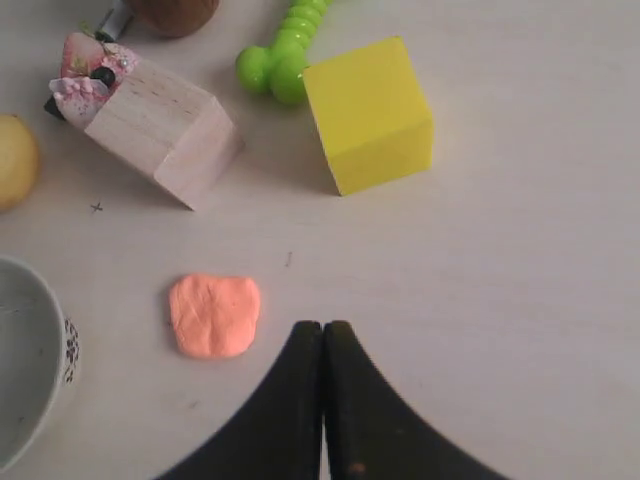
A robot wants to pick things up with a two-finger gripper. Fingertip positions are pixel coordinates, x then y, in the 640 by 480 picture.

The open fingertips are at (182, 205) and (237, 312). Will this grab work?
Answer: No

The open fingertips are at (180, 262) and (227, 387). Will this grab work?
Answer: Yes

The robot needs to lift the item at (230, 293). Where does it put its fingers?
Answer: [[154, 314], [276, 317]]

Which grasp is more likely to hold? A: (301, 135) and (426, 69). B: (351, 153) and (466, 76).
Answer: A

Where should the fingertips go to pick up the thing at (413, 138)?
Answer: [[304, 142], [433, 97]]

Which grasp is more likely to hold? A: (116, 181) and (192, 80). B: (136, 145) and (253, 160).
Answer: A

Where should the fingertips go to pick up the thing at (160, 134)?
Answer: [[129, 191], [215, 91]]

